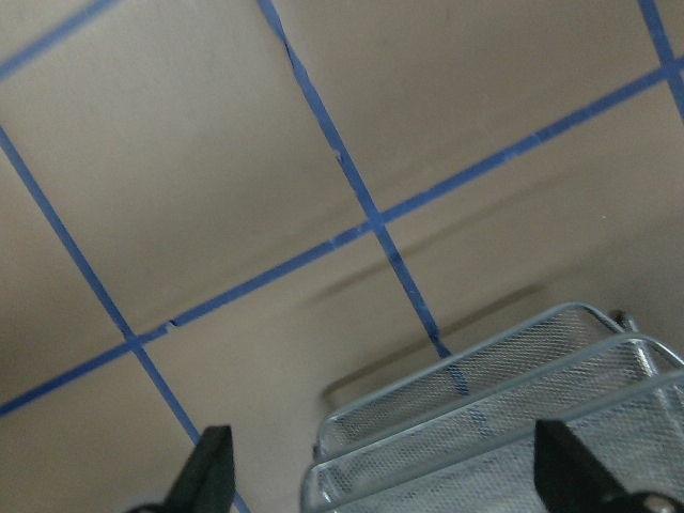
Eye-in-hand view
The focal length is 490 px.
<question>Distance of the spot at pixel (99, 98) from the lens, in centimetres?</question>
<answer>38.9 centimetres</answer>
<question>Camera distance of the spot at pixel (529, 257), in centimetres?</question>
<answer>39.5 centimetres</answer>
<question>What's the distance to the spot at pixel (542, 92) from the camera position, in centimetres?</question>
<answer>36.6 centimetres</answer>
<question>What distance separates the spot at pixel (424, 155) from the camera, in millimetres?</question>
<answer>382 millimetres</answer>
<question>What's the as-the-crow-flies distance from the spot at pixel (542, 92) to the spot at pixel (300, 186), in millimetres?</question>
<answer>196 millimetres</answer>
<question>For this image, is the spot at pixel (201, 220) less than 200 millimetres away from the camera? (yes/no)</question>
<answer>No</answer>
